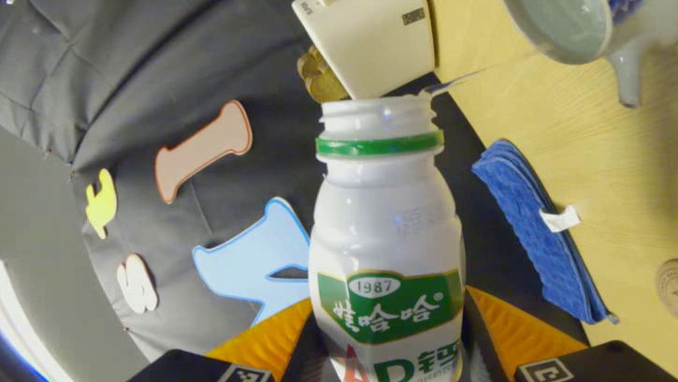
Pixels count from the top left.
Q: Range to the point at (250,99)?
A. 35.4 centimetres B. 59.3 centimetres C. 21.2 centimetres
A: B. 59.3 centimetres
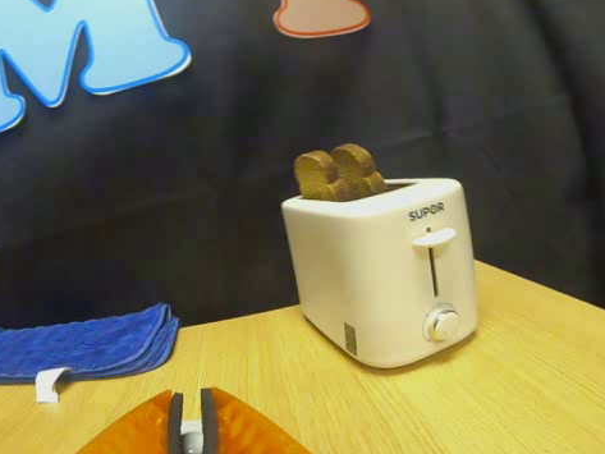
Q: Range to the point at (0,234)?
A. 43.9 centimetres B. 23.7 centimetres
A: A. 43.9 centimetres
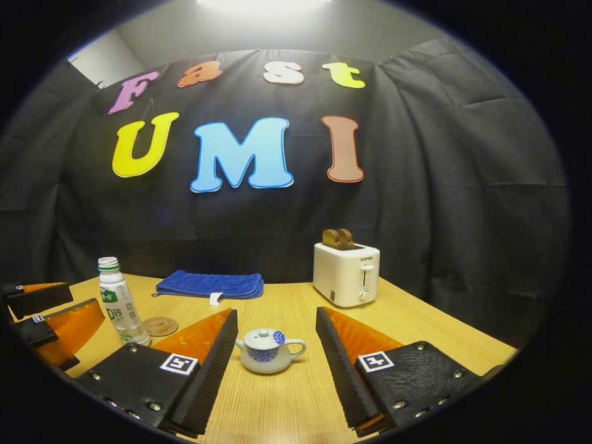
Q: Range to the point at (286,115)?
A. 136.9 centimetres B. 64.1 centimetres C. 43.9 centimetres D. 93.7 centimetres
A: B. 64.1 centimetres
